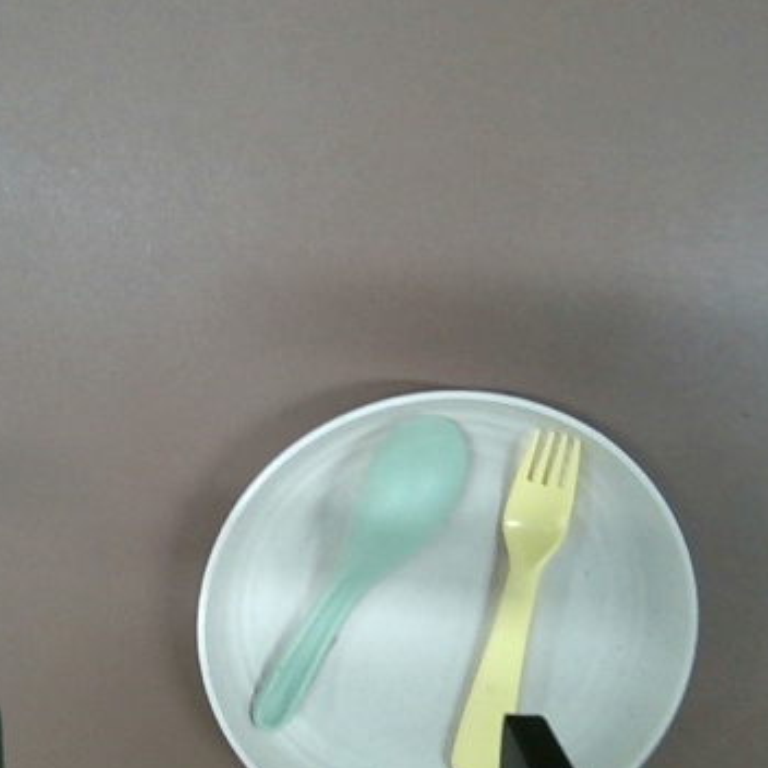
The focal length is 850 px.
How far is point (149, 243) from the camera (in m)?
0.330
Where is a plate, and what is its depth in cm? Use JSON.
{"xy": [358, 764], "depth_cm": 37.0}
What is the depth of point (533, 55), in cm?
31.6
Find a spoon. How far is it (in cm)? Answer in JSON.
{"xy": [413, 485], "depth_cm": 32.5}
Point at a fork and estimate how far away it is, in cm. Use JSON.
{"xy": [544, 485], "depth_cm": 34.1}
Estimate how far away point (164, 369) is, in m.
0.341
